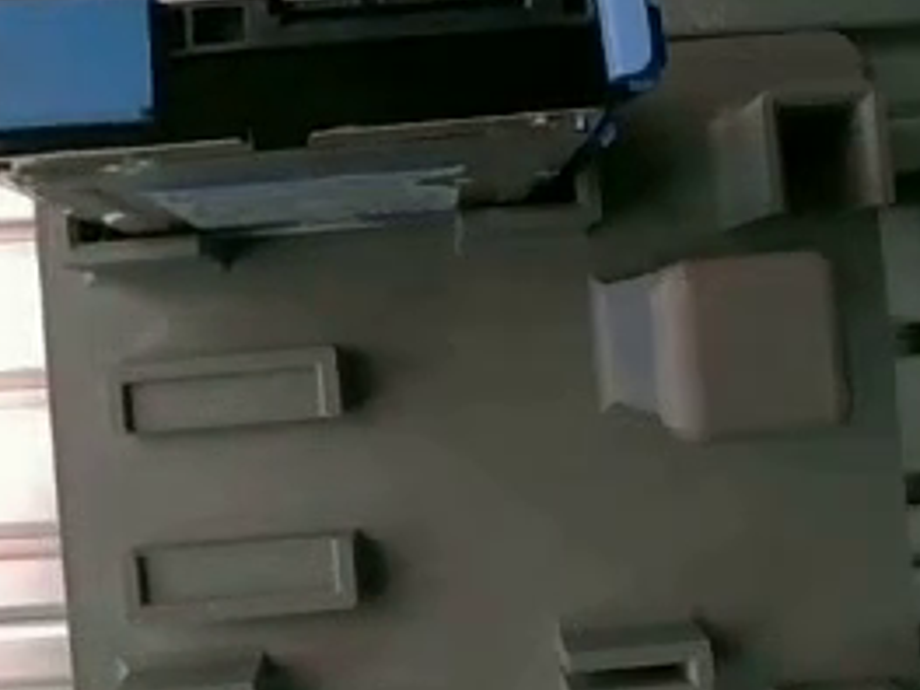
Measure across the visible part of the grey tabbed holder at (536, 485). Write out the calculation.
Real size ≈ 21.7 cm
Edge pixels: (60, 500), (897, 433)
Size in the image = sqrt((897 - 60)^2 + (500 - 433)^2) = 840 px
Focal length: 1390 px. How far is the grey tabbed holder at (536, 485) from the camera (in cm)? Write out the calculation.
Depth = focal length * real size / size in the image = 1390 * 21.7 / 840 = 35.9 cm
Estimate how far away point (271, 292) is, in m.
0.35
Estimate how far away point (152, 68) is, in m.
0.20
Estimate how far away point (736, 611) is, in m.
0.36
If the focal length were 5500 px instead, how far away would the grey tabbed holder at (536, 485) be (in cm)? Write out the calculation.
Depth = focal length * real size / size in the image = 5500 * 21.7 / 840 = 142.1 cm
